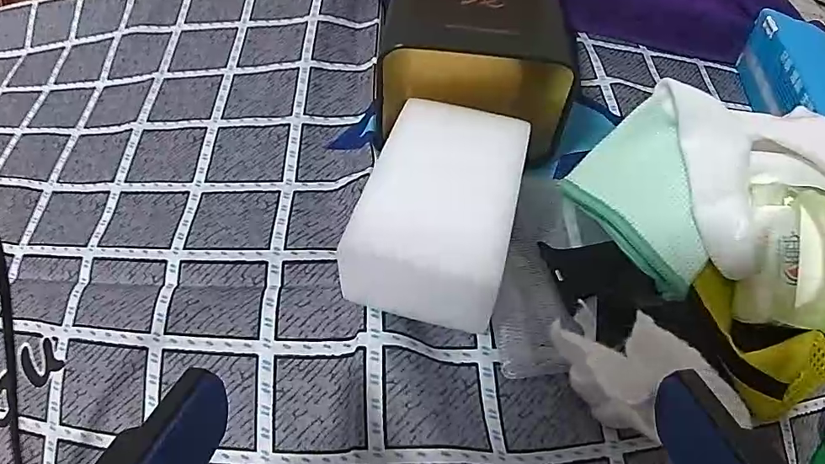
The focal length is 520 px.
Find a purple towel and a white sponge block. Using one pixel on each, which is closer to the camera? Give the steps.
Purple towel: at (659, 4), depth ≈ 28.4 cm
White sponge block: at (430, 224), depth ≈ 15.9 cm
Depths: 15.9 < 28.4
Closer to the camera: white sponge block
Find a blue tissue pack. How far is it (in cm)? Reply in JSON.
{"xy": [790, 65], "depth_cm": 24.0}
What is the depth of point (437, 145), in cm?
18.2
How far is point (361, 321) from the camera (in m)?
0.17
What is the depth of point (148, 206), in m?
0.20
